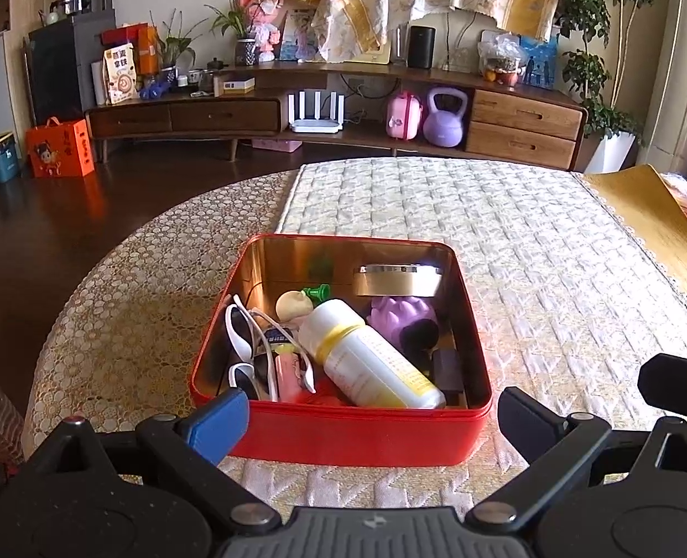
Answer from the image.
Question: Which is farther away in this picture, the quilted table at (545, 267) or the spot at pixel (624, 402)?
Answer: the quilted table at (545, 267)

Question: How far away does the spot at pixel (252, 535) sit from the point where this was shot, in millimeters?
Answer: 52 mm

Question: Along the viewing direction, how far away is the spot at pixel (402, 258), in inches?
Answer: 14.4 in

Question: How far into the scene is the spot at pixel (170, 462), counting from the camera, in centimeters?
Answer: 7.2 cm

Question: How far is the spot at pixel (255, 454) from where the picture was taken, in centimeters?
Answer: 24.9 cm

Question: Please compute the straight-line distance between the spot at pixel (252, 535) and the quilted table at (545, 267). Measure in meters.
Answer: 0.466 m

